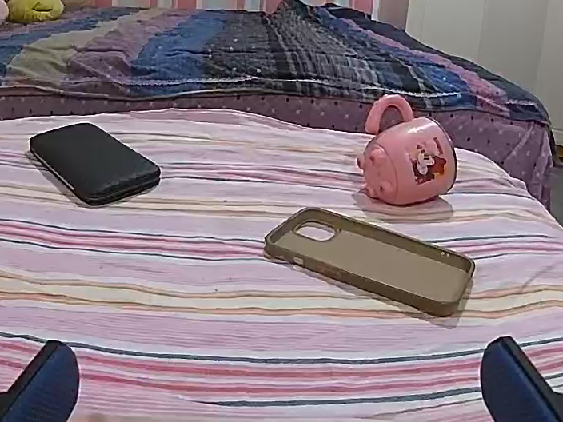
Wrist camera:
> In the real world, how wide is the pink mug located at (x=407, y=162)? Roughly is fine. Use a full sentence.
The width across the pink mug located at (x=407, y=162) works out to 3 inches.
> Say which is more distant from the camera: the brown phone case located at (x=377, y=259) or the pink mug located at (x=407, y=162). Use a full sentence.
Comparing the pink mug located at (x=407, y=162) and the brown phone case located at (x=377, y=259), the more distant object is the pink mug.
